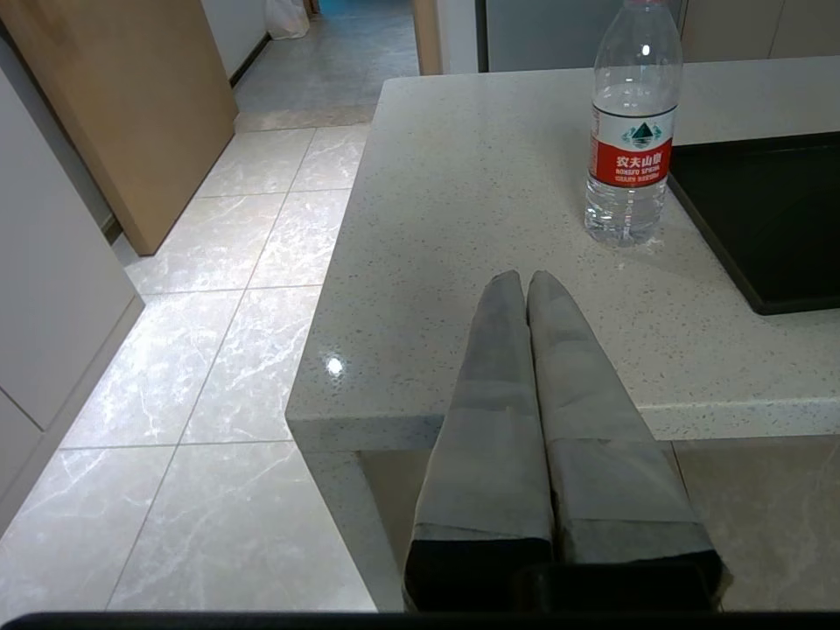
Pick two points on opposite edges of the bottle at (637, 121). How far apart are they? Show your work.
Real size ≈ 6.0 cm
Endpoints: (593, 119), (672, 124)
Size in the image = √((672 - 593)² + (124 - 119)²) = 79 px
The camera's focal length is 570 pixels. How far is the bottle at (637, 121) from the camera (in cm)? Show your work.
Depth = focal length × real size / size in the image = 570 × 6.0 / 79 = 43.3 cm
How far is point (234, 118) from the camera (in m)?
2.882
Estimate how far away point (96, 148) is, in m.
1.792
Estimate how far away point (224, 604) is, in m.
1.130
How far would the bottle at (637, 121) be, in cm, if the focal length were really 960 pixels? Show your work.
Depth = focal length × real size / size in the image = 960 × 6.0 / 79 = 72.9 cm
